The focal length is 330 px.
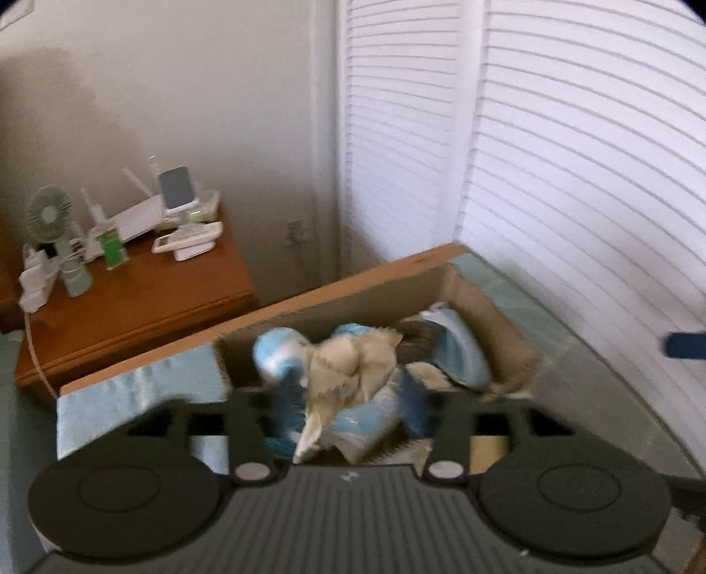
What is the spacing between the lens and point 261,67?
623 mm

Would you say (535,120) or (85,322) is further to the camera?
(85,322)

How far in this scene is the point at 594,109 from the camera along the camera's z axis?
0.738 feet

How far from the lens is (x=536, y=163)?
32.3 cm

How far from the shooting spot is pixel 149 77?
19.78 inches

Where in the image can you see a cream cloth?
(347, 367)

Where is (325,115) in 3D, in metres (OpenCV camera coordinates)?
(-0.062, -0.469, 0.760)

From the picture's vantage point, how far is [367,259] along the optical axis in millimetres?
903

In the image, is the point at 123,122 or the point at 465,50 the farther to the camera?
the point at 123,122

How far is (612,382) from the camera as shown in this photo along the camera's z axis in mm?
268

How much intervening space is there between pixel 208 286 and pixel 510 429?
1.615 feet

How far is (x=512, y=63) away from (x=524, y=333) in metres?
0.33

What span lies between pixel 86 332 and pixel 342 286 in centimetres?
42.1

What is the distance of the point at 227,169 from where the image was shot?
74.3cm

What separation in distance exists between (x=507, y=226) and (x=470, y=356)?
0.785 ft

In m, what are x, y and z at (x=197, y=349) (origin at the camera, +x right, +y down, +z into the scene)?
(-0.159, 0.055, 0.315)

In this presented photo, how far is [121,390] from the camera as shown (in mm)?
270

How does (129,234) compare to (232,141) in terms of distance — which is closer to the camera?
(129,234)
